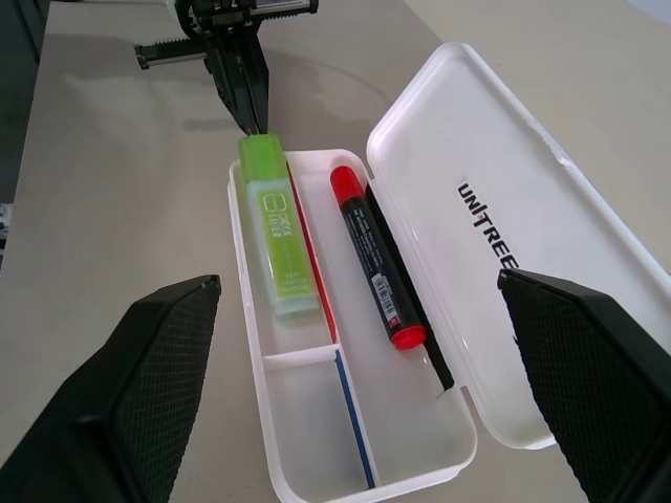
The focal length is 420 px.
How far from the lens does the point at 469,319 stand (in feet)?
0.653

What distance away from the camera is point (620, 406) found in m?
0.063

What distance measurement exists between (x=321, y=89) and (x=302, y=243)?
18.1 centimetres

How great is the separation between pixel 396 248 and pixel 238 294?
0.294 ft

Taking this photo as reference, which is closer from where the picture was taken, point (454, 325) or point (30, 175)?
point (454, 325)

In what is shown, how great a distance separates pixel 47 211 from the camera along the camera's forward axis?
0.773ft

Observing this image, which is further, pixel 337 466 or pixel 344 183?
pixel 344 183

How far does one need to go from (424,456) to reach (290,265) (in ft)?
0.354

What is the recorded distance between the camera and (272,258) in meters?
0.215

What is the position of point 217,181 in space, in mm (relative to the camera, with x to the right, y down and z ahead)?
(-73, -44, 268)

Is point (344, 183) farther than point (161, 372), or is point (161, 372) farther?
point (344, 183)

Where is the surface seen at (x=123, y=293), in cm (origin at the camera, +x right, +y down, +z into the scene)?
(-10.7, 2.3, 21.2)

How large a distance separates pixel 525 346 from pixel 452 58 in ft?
0.606

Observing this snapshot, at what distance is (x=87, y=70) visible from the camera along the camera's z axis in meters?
0.319

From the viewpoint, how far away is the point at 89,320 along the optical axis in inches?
7.95

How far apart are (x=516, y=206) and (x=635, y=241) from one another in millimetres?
50

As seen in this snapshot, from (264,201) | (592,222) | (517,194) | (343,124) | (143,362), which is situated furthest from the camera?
(343,124)

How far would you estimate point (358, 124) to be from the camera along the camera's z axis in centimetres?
32.4

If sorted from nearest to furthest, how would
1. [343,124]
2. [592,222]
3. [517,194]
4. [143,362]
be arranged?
[143,362] < [592,222] < [517,194] < [343,124]

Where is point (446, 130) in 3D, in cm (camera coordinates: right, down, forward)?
(6.2, -6.5, 22.4)

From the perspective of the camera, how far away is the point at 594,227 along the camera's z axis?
0.516 feet

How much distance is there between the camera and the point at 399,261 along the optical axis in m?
0.224

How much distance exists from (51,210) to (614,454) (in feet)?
0.900
